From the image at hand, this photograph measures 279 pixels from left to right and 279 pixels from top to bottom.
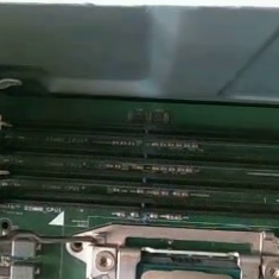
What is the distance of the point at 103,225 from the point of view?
7.92 inches

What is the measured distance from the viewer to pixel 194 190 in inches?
7.85

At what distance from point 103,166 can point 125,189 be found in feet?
0.043

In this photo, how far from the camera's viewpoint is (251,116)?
0.661 feet

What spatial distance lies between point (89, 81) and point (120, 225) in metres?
0.062

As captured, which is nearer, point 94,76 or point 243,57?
point 243,57

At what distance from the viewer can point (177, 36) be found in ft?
0.377

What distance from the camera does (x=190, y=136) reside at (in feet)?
0.660

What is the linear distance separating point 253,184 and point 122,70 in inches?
2.90

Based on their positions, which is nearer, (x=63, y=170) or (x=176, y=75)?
(x=176, y=75)

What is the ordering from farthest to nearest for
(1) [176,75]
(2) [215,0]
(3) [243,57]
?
(1) [176,75], (3) [243,57], (2) [215,0]

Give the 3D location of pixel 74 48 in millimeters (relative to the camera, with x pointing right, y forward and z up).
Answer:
(-21, 149, 29)

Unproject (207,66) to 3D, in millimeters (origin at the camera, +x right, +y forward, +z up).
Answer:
(20, 142, 22)

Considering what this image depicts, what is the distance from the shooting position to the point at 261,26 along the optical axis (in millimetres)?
100

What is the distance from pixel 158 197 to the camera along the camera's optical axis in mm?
200

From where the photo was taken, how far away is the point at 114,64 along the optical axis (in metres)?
0.167

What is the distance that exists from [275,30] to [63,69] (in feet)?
0.315
